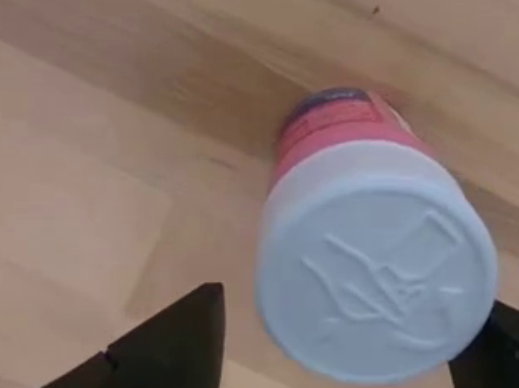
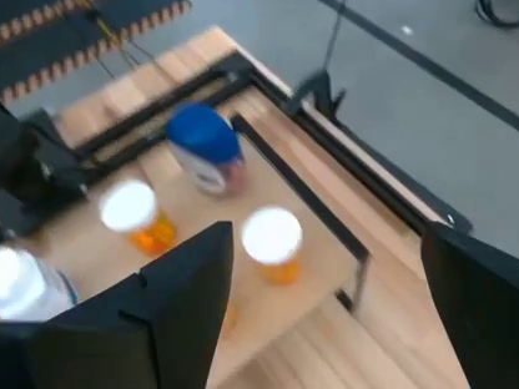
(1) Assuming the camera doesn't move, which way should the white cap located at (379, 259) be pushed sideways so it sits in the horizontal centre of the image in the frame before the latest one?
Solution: left
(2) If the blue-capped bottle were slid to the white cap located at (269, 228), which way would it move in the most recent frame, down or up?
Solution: down
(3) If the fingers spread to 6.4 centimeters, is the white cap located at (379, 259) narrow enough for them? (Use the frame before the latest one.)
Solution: yes
